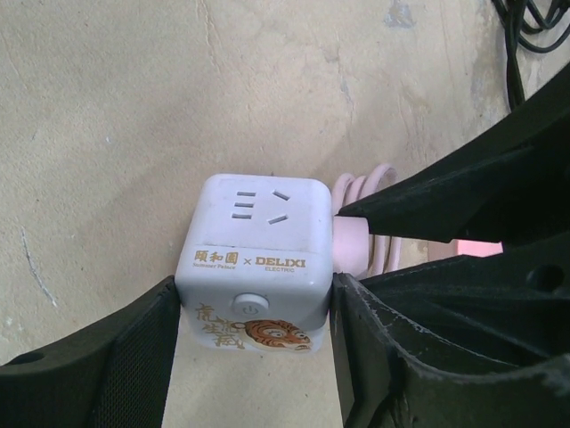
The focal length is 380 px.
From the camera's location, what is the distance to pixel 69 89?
0.168 m

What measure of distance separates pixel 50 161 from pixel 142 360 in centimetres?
11.5

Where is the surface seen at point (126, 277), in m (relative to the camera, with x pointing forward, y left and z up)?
(0.182, 0.076, -0.030)

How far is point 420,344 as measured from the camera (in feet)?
0.270

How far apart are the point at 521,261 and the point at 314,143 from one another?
14.8cm

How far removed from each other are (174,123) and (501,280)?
15.9 centimetres

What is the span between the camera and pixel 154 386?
101 millimetres

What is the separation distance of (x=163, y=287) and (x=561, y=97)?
0.145 m

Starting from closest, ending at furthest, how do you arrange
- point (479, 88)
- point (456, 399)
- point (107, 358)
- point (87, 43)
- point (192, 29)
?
1. point (456, 399)
2. point (107, 358)
3. point (87, 43)
4. point (192, 29)
5. point (479, 88)

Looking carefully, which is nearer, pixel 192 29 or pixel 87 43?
pixel 87 43

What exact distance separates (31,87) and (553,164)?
210mm

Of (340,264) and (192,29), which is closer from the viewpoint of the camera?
(340,264)

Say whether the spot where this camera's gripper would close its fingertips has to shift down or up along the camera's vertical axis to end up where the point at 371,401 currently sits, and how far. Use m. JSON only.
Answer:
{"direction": "down", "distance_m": 0.018}

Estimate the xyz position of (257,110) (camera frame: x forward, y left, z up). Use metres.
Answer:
(0.219, 0.016, 0.059)

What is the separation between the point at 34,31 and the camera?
6.34 inches

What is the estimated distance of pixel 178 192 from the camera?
0.195m

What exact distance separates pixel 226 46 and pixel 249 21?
2.2 centimetres

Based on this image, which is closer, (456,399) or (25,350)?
(456,399)

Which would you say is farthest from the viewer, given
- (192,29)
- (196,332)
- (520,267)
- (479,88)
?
(479,88)

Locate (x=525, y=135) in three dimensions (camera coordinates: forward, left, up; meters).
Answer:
(0.133, -0.084, 0.028)

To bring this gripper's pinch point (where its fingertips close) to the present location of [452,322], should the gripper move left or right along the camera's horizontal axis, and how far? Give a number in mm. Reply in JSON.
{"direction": "right", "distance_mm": 73}

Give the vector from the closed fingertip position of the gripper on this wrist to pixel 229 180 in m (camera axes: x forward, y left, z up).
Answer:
(0.014, 0.015, 0.040)

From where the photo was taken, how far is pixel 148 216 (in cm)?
18.7

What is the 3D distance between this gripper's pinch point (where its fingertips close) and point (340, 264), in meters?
0.033

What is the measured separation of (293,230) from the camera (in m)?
0.145

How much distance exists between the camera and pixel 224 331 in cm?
14.7

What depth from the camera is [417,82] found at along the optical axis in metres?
0.291
